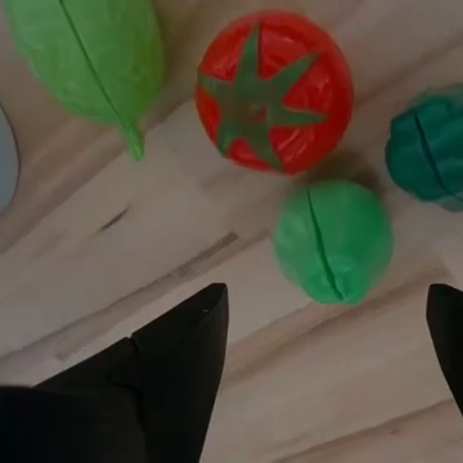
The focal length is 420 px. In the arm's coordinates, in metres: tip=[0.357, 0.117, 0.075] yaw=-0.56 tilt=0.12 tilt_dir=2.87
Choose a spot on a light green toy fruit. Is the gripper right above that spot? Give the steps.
Light green toy fruit: at (333, 230)
Going straight down, the gripper lands at: (334, 252)
Gap right in the picture ≈ 0.000 m
Gap up in the picture ≈ 0.006 m
Picture right, in the arm's axes = (cos(yaw), sin(yaw)) = (cos(-0.56), sin(-0.56)) = (0.847, -0.531)
Picture up, in the arm's axes = (-sin(yaw), cos(yaw)) = (0.531, 0.847)
Move = gap right × picture right + gap up × picture up = 0.000 × (0.847, -0.531) + 0.006 × (0.531, 0.847) = (0.003, 0.005) m
New position = tip + move = (0.357, 0.117) + (0.003, 0.005) = (0.360, 0.122) m
Length of the move = √(0.003² + 0.005²) = 0.006 m
Lined up (within 0.02 m)? 0.006 < 0.02, so yes
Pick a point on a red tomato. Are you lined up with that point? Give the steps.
Red tomato: at (273, 103)
Going straight down, the gripper lands at: (334, 252)
Gap right in the picture ≈ -0.019 m
Gap up in the picture ≈ 0.048 m
Picture right, in the arm's axes = (cos(yaw), sin(yaw)) = (cos(-0.56), sin(-0.56)) = (0.847, -0.531)
Picture up, in the arm's axes = (-sin(yaw), cos(yaw)) = (0.531, 0.847)
Move = gap right × picture right + gap up × picture up = -0.019 × (0.847, -0.531) + 0.048 × (0.531, 0.847) = (0.009, 0.051) m
New position = tip + move = (0.357, 0.117) + (0.009, 0.051) = (0.366, 0.168) m
Length of the move = √(0.009² + 0.051²) = 0.052 m
Lined up (within 0.02 m)? 0.052 ≥ 0.02, so no
